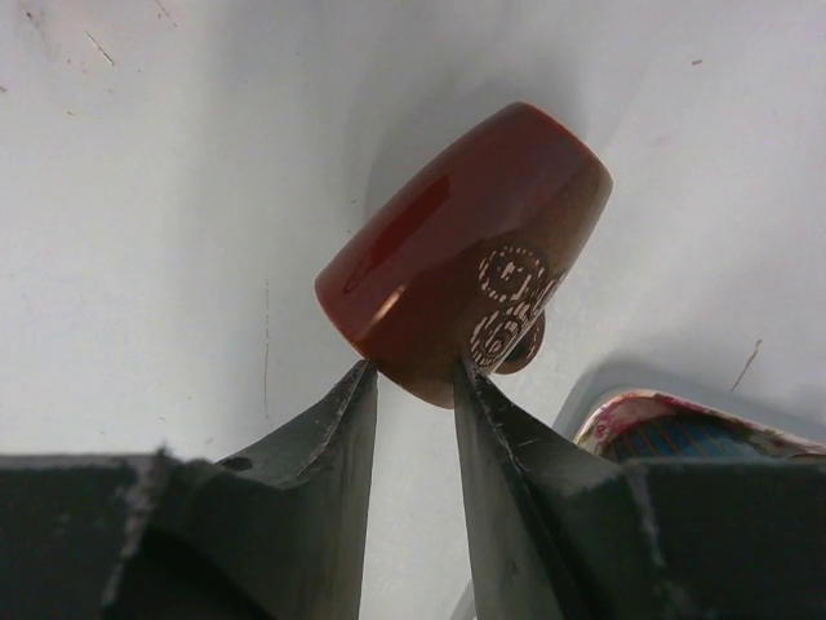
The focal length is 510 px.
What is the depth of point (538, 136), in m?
0.144
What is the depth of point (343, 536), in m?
0.082
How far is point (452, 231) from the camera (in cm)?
13.7
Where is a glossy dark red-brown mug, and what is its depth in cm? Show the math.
Location: (452, 274)
Endpoints: (377, 362), (589, 150)
Apparent size = sqrt((589 - 377)^2 + (362 - 150)^2) = 300 px
Physical size ≈ 8.6 cm
Depth = focal length * physical size / apparent size = 510 * 8.6 / 300 = 14.6 cm
